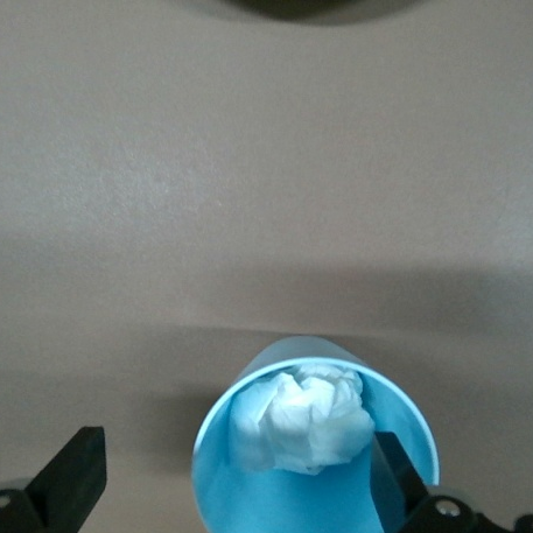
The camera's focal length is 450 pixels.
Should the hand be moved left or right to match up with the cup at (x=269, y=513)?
The answer is right.
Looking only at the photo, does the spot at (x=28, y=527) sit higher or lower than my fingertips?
The spot at (x=28, y=527) is lower in the photo.
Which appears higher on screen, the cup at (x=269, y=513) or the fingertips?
In the photo, the fingertips appear higher than the cup at (x=269, y=513).
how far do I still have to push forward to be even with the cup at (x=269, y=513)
0.3 in more.
